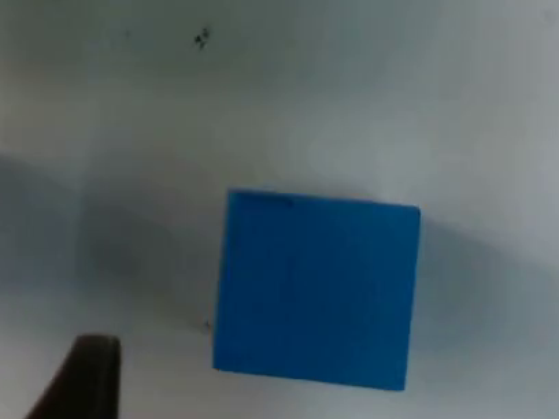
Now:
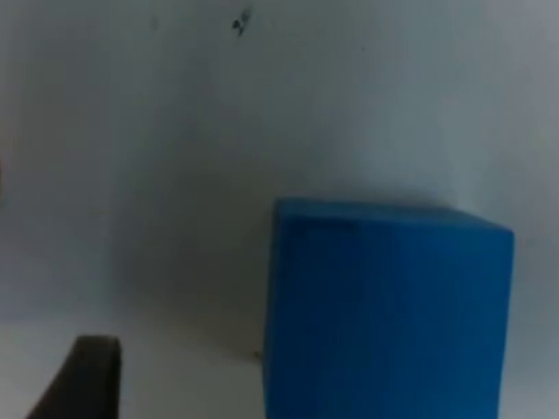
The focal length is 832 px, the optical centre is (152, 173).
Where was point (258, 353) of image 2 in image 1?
[208, 323]
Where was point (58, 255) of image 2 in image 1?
[35, 236]
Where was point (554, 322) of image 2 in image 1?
[461, 302]
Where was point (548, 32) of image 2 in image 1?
[458, 55]
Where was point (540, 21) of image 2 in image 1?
[451, 46]
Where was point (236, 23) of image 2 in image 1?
[198, 39]
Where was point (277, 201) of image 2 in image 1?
[229, 190]
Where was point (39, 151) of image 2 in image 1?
[22, 143]
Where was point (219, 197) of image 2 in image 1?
[179, 188]
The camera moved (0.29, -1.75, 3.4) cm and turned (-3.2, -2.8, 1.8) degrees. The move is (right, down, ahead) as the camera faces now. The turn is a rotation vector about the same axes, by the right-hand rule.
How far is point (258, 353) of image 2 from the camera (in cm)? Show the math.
Same point in image 1: (208, 323)
Lens distortion: small
Without the rotation = (208, 323) rotated by (3.2, 2.8, -1.8) degrees = (252, 274)
Shift in y = 274 − 353 = -79 px
Pixels from centre = 274 − 173 = 101 px
Depth = (focal length × move down − pixels from centre × move ahead) / shift = (832 × (-1.75) − 101 × 3.4) / (-79) = (-1456 − 343.4) / (-79) = -1799.4 / (-79) = 22.8 cm
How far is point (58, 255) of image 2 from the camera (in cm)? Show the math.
Same point in image 1: (35, 236)
Lens distortion: small
Without the rotation = (35, 236) rotated by (3.2, 2.8, -1.8) degrees = (78, 192)
Shift in y = 192 − 255 = -63 px
Pixels from centre = 192 − 173 = 19 px
Depth = (focal length × move down − pixels from centre × move ahead) / shift = (832 × (-1.75) − 19 × 3.4) / (-63) = (-1456 − 64.6) / (-63) = -1520.6 / (-63) = 24.1 cm
